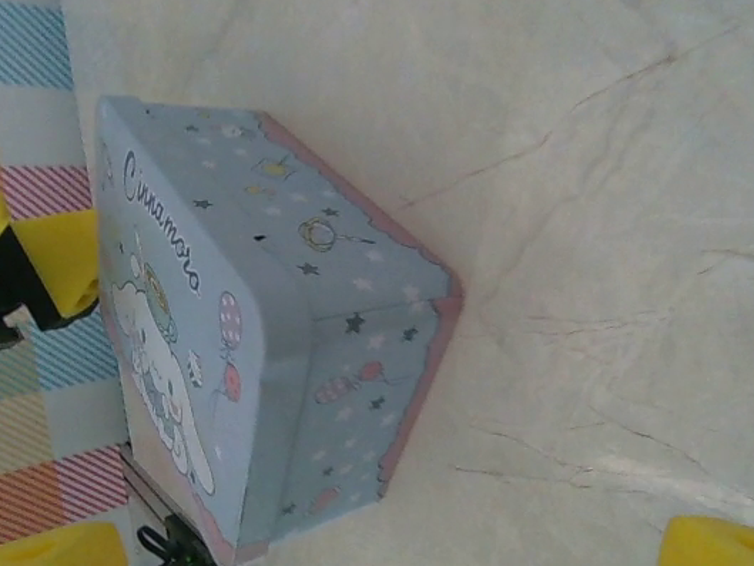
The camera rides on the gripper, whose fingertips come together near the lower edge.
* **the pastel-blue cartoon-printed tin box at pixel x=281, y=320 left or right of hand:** Left
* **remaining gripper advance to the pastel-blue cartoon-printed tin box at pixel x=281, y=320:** 7.0 centimeters
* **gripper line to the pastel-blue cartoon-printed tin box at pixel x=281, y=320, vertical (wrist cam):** Up: 1.0 centimeters
